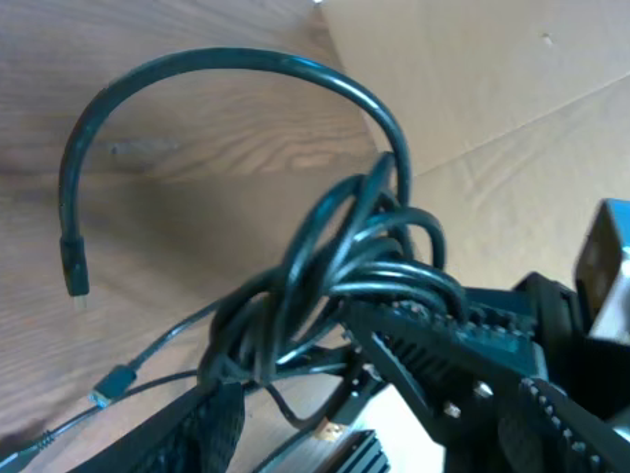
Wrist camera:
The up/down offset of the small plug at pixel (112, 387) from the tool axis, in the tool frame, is 19.8 centimetres down.
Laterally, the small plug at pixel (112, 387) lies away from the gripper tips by 22.2 centimetres left.
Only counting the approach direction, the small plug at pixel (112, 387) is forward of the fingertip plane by 21.3 centimetres.
